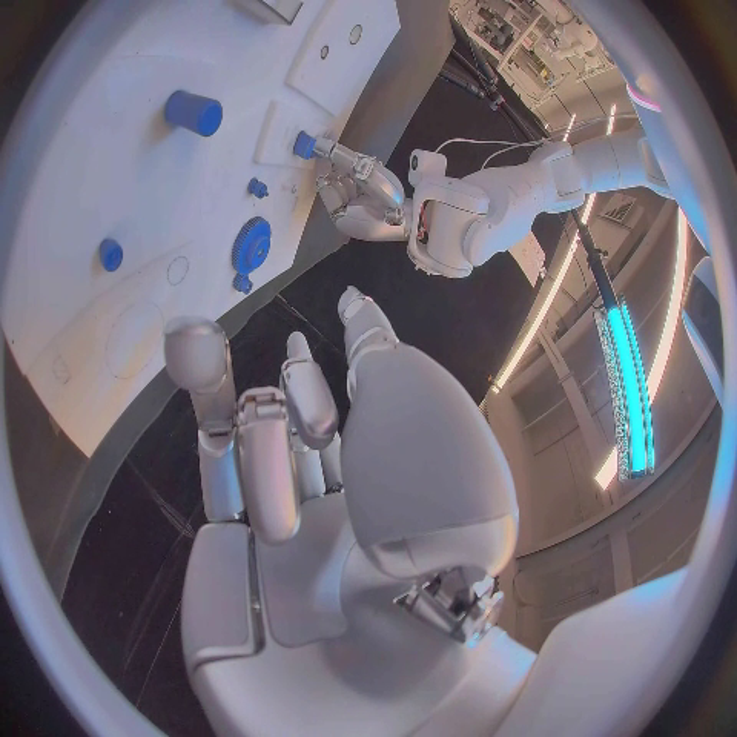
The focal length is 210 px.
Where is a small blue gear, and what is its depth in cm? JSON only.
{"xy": [252, 246], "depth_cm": 20.2}
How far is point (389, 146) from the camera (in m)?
0.45
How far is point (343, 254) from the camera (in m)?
0.91
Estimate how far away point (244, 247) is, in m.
0.20
